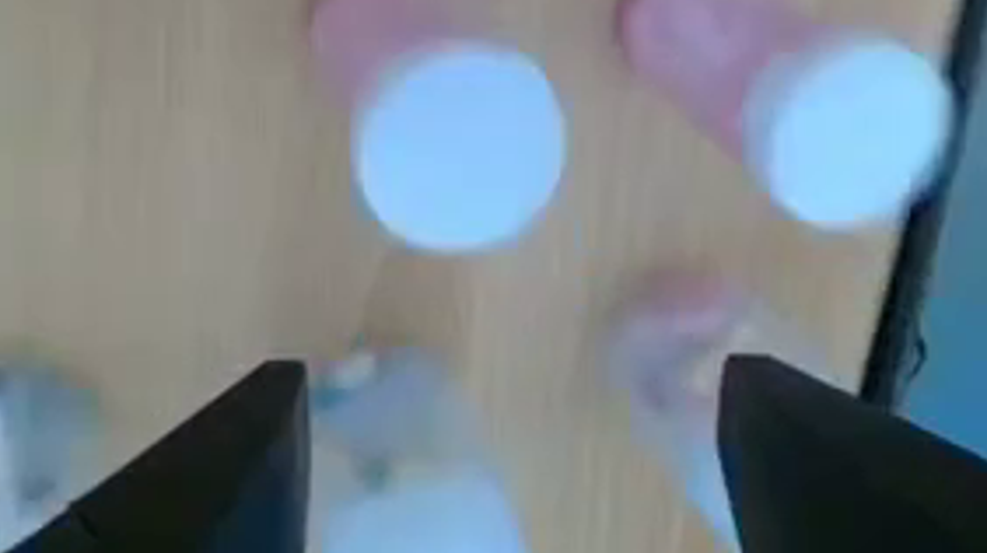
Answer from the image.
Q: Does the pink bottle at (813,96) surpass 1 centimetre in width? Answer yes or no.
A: yes
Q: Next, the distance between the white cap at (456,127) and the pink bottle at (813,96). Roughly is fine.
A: 5 centimetres
